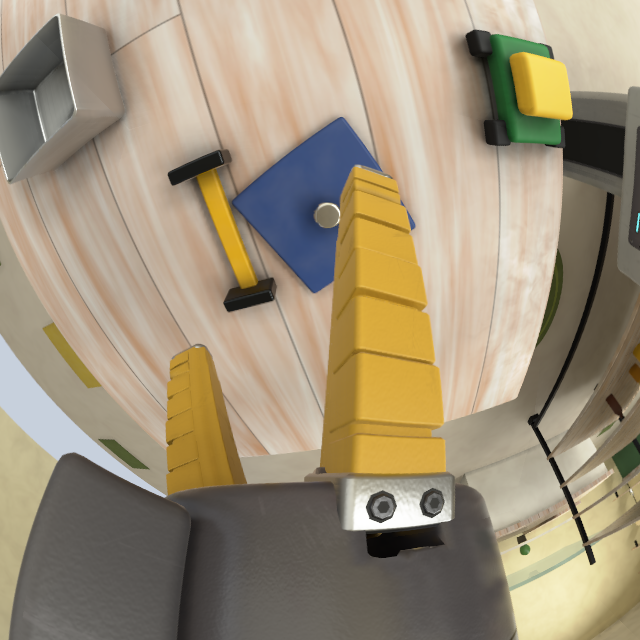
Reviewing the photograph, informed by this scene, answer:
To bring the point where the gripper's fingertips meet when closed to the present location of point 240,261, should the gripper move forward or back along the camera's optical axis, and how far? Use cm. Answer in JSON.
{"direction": "forward", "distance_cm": 14.0}

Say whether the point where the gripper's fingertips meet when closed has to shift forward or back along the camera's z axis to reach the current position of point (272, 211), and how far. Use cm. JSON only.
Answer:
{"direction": "forward", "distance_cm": 11.6}

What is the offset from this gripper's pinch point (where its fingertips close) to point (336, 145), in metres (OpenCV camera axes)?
(0.018, -0.162, 0.081)

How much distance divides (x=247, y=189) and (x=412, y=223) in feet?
0.550

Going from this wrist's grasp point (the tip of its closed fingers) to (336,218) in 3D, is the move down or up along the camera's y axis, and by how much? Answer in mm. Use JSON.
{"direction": "up", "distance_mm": 96}

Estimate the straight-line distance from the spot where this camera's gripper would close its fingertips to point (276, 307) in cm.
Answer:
19.6

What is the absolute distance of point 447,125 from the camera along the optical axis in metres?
0.213

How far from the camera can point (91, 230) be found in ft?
0.830

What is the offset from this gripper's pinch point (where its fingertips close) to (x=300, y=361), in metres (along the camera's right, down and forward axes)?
(-0.024, 0.053, 0.240)

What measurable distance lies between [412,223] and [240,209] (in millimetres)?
173

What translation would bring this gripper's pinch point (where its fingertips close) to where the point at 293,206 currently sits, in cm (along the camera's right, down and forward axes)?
(-2.3, -11.2, 11.4)

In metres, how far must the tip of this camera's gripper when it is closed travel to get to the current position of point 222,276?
0.201

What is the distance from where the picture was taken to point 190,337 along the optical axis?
351 millimetres

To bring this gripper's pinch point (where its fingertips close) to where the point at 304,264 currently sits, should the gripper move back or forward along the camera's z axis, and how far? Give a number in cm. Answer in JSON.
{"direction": "forward", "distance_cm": 15.0}

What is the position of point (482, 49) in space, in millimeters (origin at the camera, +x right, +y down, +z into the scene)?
(153, -254, 144)

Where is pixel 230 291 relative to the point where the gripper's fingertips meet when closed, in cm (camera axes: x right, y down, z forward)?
(-9.7, -3.5, 16.2)

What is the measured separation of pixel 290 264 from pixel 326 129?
0.464 feet

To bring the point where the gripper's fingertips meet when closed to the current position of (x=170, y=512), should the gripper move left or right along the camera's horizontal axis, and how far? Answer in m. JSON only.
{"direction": "left", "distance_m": 0.018}

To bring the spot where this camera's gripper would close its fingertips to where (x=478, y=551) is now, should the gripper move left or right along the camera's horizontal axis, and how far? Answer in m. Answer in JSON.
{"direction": "right", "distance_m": 0.029}

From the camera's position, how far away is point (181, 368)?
0.126 metres
